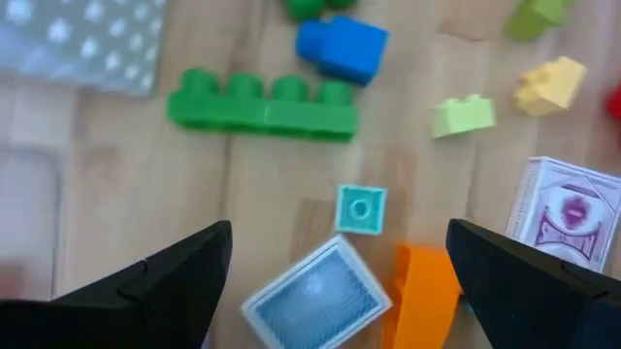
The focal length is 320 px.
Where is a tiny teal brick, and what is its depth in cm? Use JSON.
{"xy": [360, 209], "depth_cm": 22.1}
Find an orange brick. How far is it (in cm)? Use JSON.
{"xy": [422, 286], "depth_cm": 21.1}
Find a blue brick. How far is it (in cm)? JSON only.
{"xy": [339, 47], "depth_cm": 20.8}
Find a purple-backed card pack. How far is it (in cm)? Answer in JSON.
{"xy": [568, 208], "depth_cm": 22.5}
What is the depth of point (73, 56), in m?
0.150
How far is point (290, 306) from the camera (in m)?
0.223
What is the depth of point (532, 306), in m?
0.070
